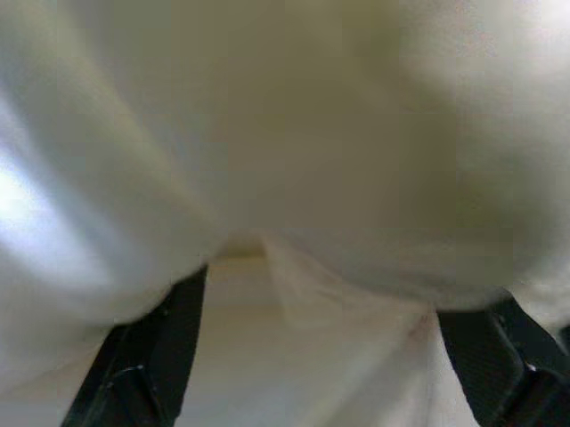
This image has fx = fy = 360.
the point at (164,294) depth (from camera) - 2.9 inches.
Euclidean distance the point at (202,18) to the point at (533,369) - 3.2 inches.
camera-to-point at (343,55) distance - 2.5 inches.
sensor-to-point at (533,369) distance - 2.5 inches.
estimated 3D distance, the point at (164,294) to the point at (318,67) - 2.1 inches.
